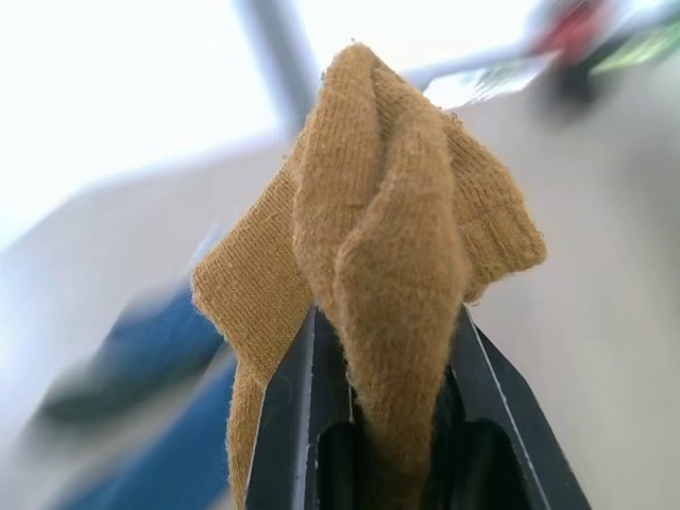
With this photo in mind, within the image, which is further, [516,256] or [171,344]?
[171,344]

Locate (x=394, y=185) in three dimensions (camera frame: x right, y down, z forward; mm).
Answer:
(10, -11, 66)

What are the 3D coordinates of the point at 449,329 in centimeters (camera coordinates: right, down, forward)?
(1.7, 1.1, 6.1)

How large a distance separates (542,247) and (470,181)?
0.063 feet

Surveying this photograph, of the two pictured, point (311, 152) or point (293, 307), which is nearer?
point (311, 152)

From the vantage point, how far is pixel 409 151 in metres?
0.071

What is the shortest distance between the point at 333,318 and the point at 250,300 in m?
0.036

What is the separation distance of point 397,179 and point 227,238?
53 mm

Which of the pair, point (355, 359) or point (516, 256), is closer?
point (355, 359)

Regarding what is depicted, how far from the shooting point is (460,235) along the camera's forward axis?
0.260ft

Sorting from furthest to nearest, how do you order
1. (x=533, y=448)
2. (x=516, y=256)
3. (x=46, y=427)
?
(x=46, y=427) → (x=516, y=256) → (x=533, y=448)

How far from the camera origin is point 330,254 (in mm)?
67

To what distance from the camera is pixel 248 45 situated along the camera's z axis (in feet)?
2.368

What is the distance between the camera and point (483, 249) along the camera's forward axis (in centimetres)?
8.0

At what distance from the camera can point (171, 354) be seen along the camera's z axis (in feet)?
1.055

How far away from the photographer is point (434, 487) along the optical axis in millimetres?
61

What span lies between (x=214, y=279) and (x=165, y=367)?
247 millimetres

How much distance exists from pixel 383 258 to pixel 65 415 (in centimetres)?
35.9

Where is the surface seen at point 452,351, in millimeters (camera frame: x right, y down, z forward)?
(18, 14, 62)

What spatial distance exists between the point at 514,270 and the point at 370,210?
1.39 inches

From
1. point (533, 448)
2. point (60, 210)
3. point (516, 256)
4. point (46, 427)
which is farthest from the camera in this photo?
point (60, 210)

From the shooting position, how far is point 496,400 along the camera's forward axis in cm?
5.7

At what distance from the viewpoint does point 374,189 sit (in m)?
0.070
